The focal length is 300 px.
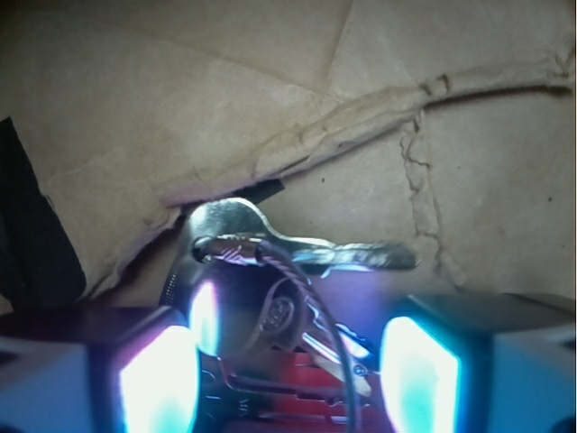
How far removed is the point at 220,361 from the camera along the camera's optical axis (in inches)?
2.66

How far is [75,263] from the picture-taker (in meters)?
0.07

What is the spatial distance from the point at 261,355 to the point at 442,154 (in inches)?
2.33

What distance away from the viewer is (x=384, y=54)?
0.199 feet

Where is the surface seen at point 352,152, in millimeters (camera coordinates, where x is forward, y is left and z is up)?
(63, -17, 15)

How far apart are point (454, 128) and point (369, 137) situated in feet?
0.06

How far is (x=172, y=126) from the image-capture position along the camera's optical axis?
0.06 meters

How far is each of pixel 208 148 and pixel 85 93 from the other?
32mm

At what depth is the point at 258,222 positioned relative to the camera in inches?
2.44

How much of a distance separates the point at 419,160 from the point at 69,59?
0.269ft

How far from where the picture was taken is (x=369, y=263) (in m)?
0.07

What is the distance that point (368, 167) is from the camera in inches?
2.49

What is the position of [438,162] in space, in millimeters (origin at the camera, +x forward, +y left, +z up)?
(62, -35, 12)

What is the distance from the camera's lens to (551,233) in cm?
6.1

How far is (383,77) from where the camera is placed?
61 mm

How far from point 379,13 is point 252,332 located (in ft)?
0.24

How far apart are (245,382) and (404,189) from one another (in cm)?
5.6

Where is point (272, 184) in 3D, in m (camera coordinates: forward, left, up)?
(0.064, 0.000, 0.008)
